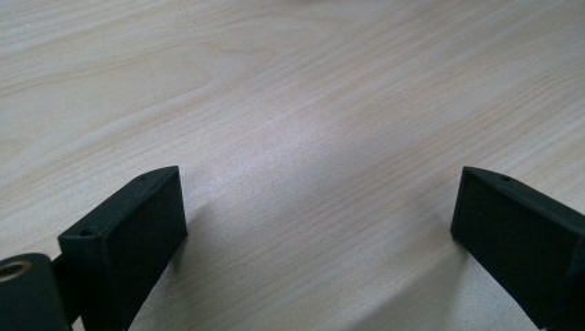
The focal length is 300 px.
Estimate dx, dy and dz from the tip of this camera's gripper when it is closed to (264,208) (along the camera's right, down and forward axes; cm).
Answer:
(-2.1, 1.0, 0.7)

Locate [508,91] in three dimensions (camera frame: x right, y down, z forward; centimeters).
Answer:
(10.5, -3.6, 14.4)

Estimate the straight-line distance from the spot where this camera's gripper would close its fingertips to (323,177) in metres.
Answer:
0.01

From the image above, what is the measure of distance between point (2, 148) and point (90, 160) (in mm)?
40

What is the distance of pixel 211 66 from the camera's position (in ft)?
0.49

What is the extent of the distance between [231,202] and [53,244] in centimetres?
6.9

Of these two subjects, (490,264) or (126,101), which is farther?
(126,101)

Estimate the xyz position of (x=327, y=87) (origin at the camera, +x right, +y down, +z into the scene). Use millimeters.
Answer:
(17, -38, 144)

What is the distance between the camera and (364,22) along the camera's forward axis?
166 millimetres

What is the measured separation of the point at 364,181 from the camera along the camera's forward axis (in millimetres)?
125

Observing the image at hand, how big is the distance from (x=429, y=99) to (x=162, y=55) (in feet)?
0.44

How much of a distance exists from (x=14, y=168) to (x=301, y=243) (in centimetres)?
12.4

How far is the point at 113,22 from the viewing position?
164 mm

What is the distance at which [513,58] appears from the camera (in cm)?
15.4

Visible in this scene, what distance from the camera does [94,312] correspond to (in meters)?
0.06

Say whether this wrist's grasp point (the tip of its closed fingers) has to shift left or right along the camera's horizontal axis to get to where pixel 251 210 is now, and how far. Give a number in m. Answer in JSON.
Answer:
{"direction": "left", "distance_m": 0.026}

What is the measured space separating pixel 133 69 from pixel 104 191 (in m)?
0.06

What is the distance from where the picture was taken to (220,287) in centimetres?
10.8

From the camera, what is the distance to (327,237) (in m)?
0.12

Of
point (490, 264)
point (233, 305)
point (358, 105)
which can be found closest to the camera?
point (490, 264)

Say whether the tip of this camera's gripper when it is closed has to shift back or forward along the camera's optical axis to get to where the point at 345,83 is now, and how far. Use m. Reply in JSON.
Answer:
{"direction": "forward", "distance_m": 0.032}

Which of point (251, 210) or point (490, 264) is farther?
point (251, 210)

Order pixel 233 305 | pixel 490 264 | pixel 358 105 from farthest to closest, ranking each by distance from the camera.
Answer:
1. pixel 358 105
2. pixel 233 305
3. pixel 490 264

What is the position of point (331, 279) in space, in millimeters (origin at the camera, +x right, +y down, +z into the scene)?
(14, 42, 110)

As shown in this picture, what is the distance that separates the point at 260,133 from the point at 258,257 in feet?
0.18

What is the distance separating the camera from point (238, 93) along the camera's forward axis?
0.466 ft
